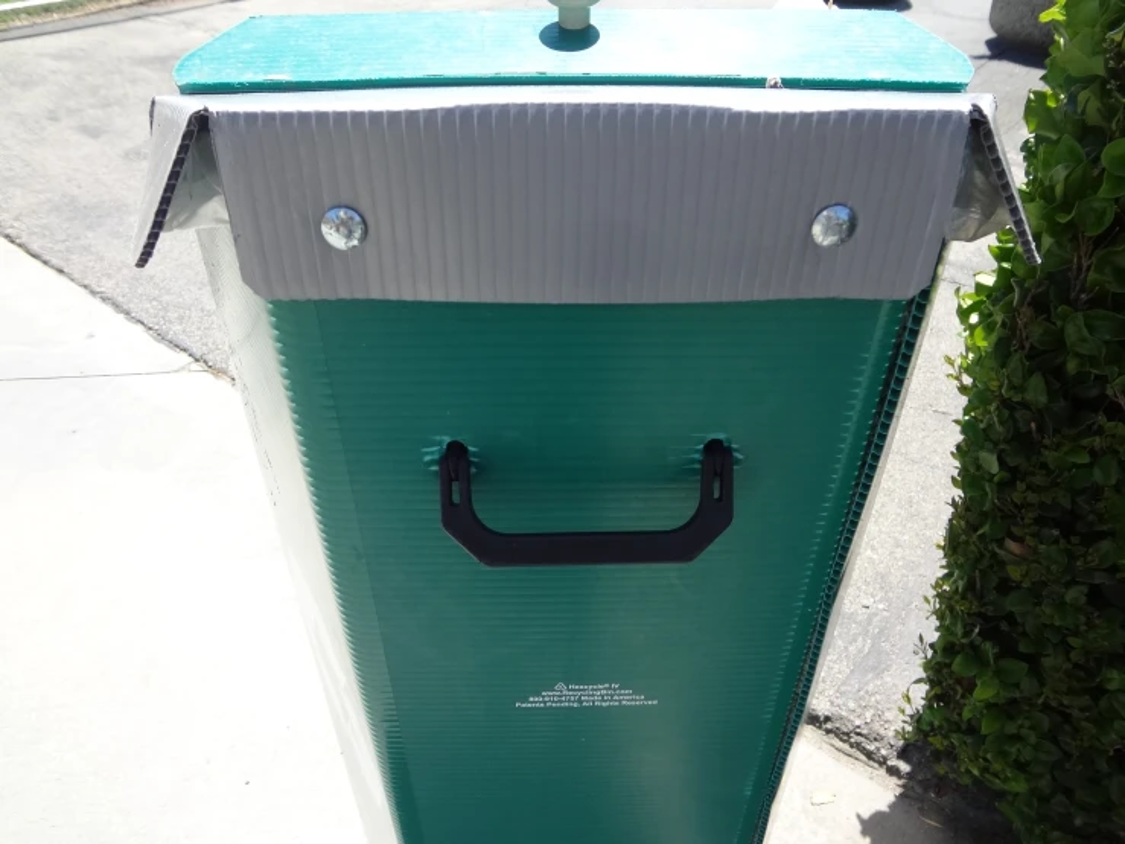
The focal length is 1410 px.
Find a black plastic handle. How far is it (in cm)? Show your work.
Location: (588, 544)
Endpoints: (442, 526), (731, 520)
Size in pixels = sqrt((731 - 442)**2 + (526 - 520)**2) = 289 px
Actual size ~ 11.9 cm
Depth = focal length * actual size / size in pixels = 1410 * 11.9 / 289 = 58.1 cm
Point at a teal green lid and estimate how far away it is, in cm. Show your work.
Location: (577, 54)
Endpoints: (181, 60), (961, 54)
Size in pixels = sqrt((961 - 181)**2 + (60 - 54)**2) = 780 px
Actual size ~ 31.0 cm
Depth = focal length * actual size / size in pixels = 1410 * 31.0 / 780 = 56.0 cm
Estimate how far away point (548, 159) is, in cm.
50.8
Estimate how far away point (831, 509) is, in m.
0.62
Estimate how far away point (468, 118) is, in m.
0.50
